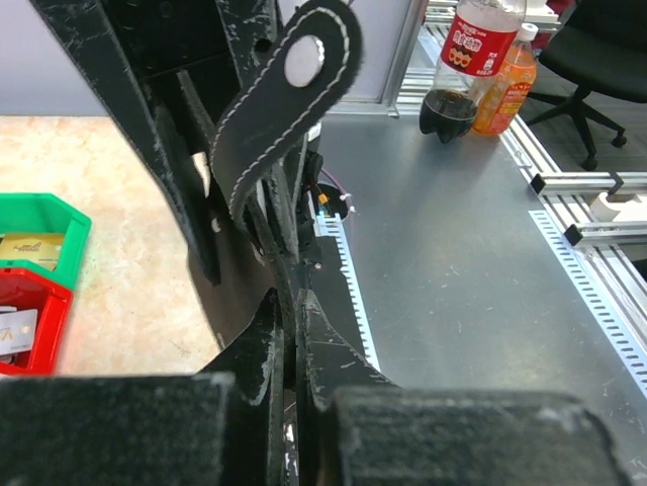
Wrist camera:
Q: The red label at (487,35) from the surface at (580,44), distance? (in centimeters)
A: 200.2 cm
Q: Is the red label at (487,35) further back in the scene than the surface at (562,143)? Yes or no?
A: No
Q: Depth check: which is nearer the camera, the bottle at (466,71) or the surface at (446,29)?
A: The bottle at (466,71)
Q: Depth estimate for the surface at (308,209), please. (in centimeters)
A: 69.4 cm
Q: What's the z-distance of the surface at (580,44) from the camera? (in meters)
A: 2.284 m
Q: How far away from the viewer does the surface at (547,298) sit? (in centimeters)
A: 66.3 cm
